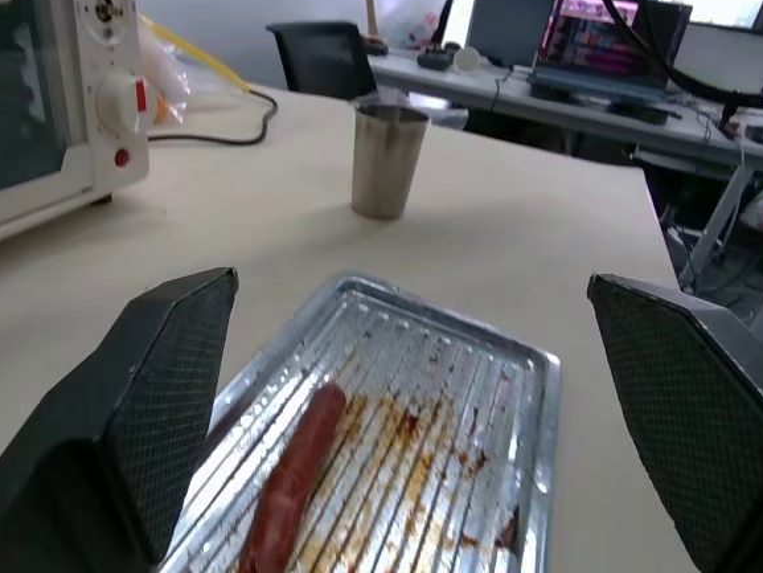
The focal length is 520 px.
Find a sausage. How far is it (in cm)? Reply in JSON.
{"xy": [270, 540], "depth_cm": 17.4}
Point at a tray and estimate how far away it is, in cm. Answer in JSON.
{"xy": [435, 483], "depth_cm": 21.7}
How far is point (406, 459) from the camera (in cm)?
22.6
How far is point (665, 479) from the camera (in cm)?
7.6
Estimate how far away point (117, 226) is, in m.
0.376
